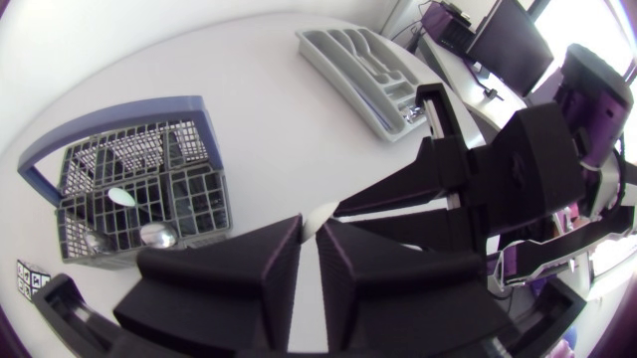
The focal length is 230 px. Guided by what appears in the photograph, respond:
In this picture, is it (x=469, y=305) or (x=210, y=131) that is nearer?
(x=469, y=305)

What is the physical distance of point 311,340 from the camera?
246 mm

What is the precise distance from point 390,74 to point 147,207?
609mm

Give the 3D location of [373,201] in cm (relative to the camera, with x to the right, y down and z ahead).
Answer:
(3.5, 2.1, 11.9)

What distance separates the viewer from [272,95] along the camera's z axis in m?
0.440

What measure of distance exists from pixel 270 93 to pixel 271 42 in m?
0.206

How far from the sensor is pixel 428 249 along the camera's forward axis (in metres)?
0.096

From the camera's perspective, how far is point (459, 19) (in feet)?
2.776

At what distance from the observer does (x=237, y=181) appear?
0.336 m

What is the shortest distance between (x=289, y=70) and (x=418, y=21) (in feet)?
3.818

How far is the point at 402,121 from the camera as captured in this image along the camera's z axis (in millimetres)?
467

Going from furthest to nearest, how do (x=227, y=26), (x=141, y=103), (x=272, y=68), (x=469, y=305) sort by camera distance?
(x=227, y=26) > (x=272, y=68) > (x=141, y=103) > (x=469, y=305)

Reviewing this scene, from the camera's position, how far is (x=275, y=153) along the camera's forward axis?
378 mm

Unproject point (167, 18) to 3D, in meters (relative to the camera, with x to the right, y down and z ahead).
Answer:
(-0.370, -0.377, 0.414)

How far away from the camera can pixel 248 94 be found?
1.398 ft

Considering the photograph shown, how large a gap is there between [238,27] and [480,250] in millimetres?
693

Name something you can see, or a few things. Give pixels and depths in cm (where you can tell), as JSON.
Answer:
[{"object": "grey drawer tray", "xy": [363, 60]}, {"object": "metal spoon", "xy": [157, 236], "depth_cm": 15.9}]

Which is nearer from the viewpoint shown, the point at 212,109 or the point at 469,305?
the point at 469,305
